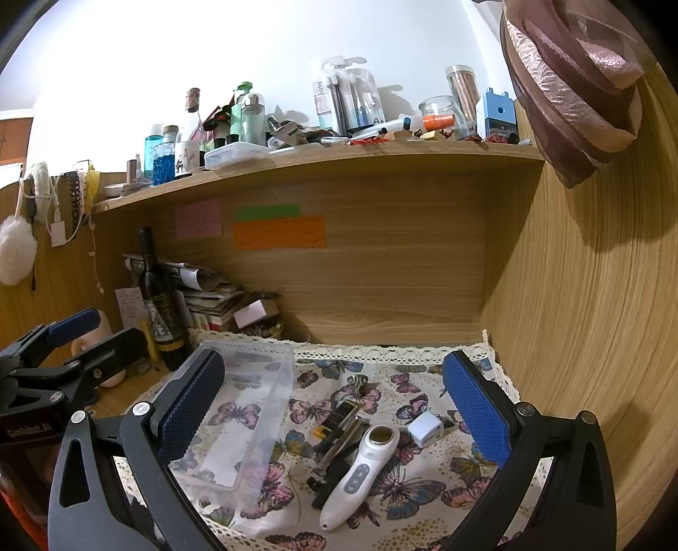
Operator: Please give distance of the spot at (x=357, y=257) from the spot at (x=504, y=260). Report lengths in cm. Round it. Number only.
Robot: 27
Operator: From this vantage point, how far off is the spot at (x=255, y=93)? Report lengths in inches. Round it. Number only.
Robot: 14
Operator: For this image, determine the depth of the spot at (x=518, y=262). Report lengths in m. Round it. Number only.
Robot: 0.31
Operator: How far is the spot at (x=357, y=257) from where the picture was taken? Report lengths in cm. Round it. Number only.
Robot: 51
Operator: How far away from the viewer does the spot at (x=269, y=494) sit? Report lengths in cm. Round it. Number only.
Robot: 21
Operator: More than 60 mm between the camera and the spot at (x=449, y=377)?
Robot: Yes.
